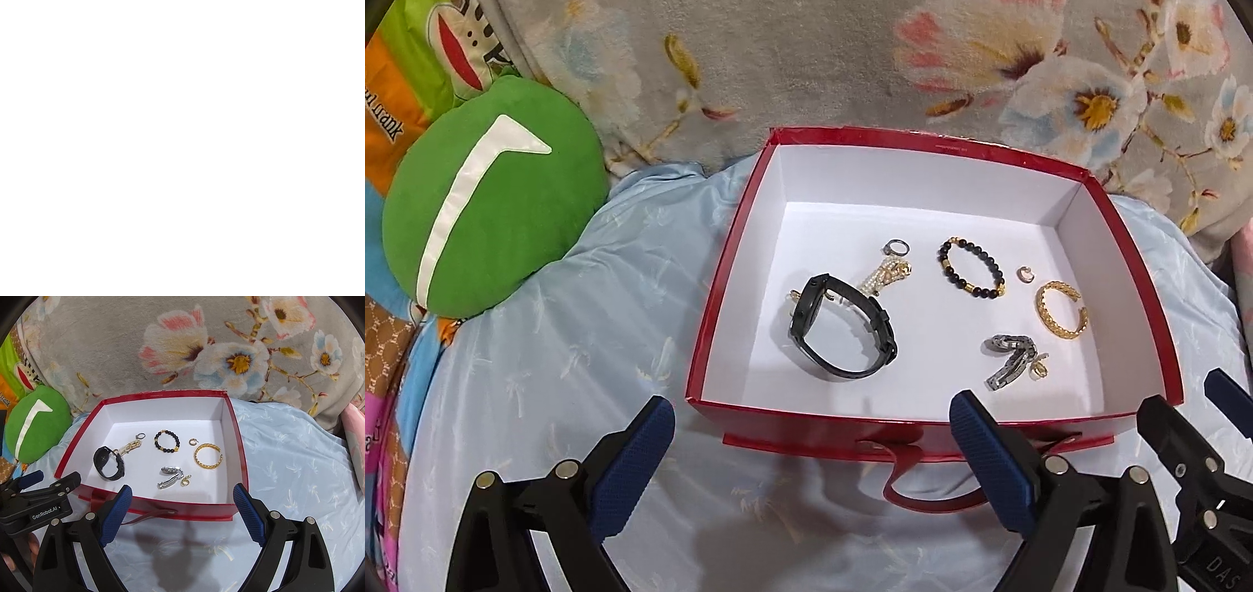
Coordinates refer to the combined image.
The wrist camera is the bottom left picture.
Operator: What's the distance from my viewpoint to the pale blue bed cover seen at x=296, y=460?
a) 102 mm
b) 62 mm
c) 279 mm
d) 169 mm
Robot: c
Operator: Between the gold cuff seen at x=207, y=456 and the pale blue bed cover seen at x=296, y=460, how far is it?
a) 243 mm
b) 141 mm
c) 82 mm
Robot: a
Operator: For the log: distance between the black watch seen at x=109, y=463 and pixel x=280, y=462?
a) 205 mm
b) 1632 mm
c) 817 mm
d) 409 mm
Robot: d
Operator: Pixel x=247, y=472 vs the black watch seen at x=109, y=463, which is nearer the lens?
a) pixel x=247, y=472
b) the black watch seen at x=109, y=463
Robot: a
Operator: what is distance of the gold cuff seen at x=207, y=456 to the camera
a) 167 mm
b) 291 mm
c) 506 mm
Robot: b
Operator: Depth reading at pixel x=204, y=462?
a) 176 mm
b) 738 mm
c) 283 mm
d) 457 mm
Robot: c
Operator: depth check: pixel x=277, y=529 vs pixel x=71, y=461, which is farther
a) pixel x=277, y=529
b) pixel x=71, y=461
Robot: b
